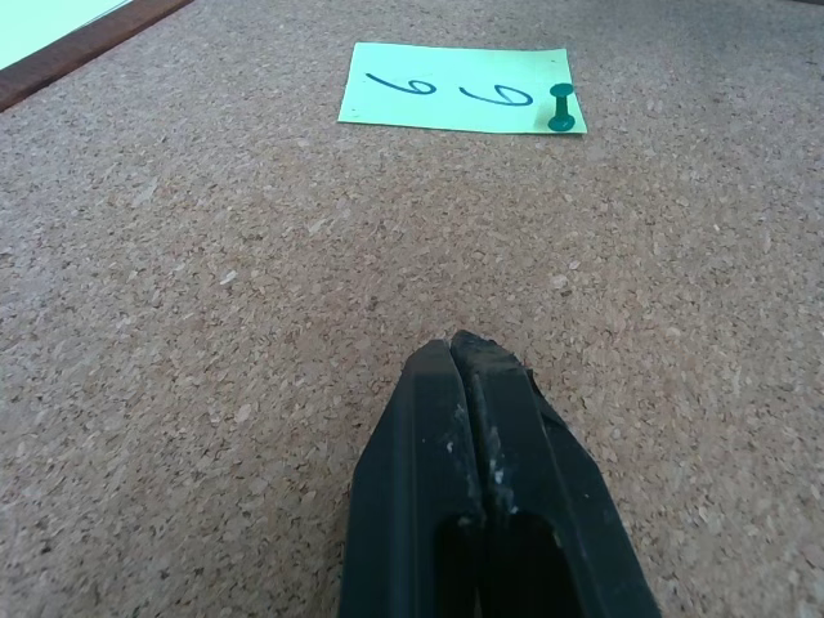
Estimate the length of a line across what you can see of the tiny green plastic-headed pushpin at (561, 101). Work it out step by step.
True size ≈ 1.4 cm
Endpoints: (561, 83), (561, 131)
Size in pixels = 131 - 83 = 48 px
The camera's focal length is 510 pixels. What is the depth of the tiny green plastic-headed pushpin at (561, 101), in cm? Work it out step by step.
Distance from the camera = focal length * true size / size in pixels = 510 * 1.4 / 48 = 14.9 cm
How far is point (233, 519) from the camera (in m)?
0.089
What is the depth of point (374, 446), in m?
0.077
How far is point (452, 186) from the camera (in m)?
0.142
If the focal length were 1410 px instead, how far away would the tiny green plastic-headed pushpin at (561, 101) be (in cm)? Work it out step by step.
Distance from the camera = focal length * true size / size in pixels = 1410 * 1.4 / 48 = 41.1 cm
